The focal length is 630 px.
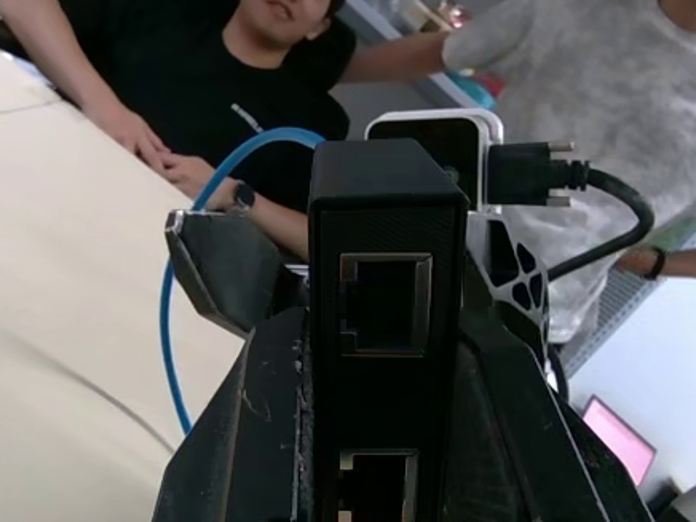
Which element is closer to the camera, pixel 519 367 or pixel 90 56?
pixel 519 367

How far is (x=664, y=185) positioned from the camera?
100.4 centimetres

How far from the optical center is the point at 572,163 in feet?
0.67

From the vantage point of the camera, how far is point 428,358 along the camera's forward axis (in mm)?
87

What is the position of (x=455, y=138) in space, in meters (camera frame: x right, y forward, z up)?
(0.034, 0.207, 0.040)

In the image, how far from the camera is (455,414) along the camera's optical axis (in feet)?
0.28

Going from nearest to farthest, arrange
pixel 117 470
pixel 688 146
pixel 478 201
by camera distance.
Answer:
1. pixel 478 201
2. pixel 117 470
3. pixel 688 146

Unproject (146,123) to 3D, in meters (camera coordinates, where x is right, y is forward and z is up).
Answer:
(-0.326, 1.006, 0.222)

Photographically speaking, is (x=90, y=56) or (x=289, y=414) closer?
(x=289, y=414)

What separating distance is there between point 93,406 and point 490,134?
234 millimetres

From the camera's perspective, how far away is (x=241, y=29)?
3.518ft

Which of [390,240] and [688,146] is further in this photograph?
[688,146]

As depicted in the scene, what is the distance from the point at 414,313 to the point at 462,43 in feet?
3.60

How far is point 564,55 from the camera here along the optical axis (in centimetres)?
101.9

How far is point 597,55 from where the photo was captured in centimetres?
100.2

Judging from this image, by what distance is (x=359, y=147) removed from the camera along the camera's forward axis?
0.365 ft

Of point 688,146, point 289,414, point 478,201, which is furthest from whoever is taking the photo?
point 688,146

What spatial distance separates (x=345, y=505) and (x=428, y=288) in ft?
0.12

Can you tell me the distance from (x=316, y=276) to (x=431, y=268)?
0.60 inches

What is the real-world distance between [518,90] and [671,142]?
0.25 meters

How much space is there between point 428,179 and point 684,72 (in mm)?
1049

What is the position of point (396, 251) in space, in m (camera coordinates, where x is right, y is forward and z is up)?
(0.006, 0.084, 0.001)

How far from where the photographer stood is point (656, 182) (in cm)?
100.3
